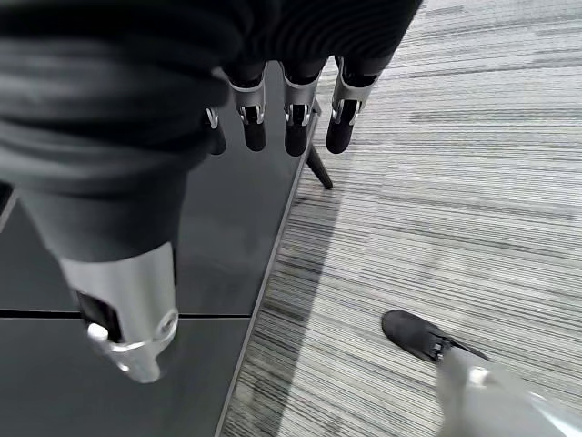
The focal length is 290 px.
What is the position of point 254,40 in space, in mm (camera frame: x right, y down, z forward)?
(-6, -47, 70)

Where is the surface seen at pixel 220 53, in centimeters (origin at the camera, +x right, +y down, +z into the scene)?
(-1.2, -3.9, 6.2)

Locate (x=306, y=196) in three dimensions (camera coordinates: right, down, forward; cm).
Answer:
(7.4, -9.3, 71.5)

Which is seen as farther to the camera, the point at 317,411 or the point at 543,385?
the point at 317,411

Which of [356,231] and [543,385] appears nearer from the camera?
[543,385]

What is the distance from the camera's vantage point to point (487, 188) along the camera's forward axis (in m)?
0.547

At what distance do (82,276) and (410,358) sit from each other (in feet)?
1.904

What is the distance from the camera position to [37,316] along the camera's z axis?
0.200 meters

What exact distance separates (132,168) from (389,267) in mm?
590

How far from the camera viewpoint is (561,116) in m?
0.526

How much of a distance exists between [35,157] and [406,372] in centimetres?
60.3

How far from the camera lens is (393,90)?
0.693 m

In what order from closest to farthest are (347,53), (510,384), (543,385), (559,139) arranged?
(347,53) < (510,384) < (543,385) < (559,139)

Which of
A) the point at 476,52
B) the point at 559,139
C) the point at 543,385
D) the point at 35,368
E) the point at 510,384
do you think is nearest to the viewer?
the point at 35,368

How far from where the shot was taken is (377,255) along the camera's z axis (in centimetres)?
59.8

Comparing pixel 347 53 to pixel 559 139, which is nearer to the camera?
pixel 347 53

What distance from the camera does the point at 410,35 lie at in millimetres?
715

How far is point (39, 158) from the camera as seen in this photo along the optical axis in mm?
48

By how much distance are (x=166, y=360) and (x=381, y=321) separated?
0.533 metres

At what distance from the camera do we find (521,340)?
18.22 inches

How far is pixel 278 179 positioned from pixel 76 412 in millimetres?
342

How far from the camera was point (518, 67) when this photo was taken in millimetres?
583

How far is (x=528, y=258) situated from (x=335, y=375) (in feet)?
1.313
